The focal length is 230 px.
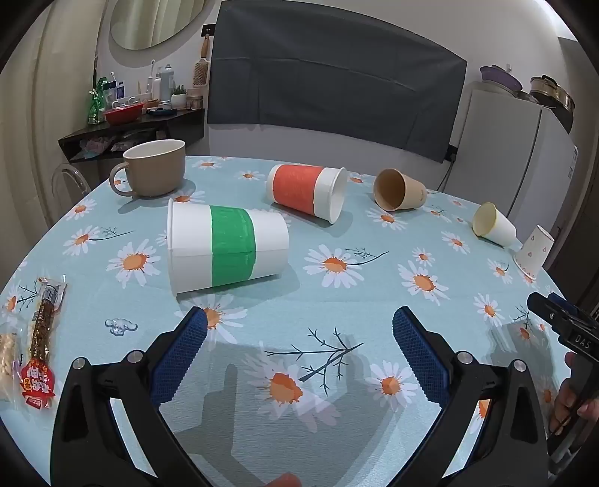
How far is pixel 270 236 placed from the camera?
0.169 meters

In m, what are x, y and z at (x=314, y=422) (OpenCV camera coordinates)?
(0.009, 0.107, 0.109)

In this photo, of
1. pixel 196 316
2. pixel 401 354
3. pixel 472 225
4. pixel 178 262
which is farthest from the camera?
pixel 472 225

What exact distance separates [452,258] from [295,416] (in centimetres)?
29.1

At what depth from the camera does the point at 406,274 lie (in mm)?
235

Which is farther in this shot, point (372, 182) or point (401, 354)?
point (372, 182)

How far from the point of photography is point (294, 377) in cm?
13.3

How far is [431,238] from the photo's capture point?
0.315 metres

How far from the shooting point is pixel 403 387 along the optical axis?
13.0cm

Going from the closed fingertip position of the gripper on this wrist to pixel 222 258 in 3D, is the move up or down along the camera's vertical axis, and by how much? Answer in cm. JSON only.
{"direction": "up", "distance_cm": 2.5}

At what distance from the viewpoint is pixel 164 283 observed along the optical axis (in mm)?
173

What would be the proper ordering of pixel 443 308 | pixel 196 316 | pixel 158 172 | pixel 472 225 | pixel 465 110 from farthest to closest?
pixel 465 110
pixel 472 225
pixel 158 172
pixel 443 308
pixel 196 316

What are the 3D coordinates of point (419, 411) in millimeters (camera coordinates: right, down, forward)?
(85, 118, 114)

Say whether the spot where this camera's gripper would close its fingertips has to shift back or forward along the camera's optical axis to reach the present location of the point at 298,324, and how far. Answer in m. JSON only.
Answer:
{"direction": "forward", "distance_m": 0.037}

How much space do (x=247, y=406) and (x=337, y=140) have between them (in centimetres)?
101.5

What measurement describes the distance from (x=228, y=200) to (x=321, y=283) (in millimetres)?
181

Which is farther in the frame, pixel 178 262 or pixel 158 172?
pixel 158 172

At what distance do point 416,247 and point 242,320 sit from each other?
9.51 inches

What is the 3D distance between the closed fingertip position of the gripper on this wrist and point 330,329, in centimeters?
5.4

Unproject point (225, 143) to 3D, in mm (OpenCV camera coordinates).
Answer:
(-332, -454, 930)

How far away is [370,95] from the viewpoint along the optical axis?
0.806m

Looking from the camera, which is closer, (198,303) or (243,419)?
(243,419)

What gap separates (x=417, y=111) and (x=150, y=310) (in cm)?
117.0

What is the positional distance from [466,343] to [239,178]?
1.295 feet

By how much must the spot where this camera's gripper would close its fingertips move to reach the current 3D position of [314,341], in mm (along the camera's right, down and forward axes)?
(11, 36, 27)

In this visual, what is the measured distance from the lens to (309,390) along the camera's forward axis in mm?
126

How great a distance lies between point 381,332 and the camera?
171mm
